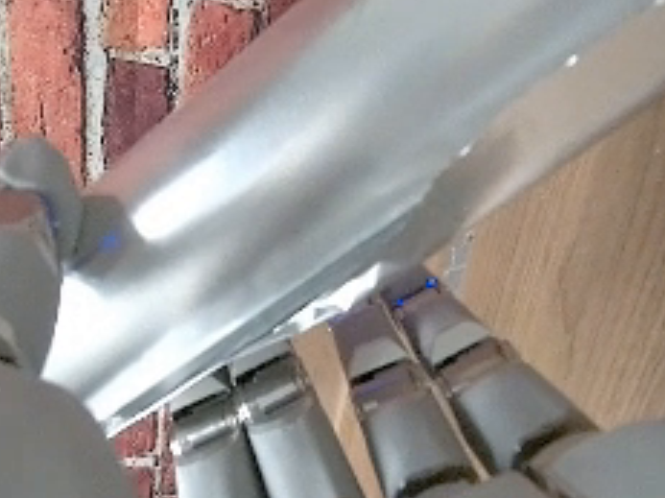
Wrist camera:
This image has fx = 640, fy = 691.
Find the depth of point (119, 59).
53.4 cm

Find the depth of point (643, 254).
26.6 cm

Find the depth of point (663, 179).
26.2 cm

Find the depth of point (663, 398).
25.2 cm

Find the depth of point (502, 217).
34.6 cm

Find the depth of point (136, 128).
55.4 cm

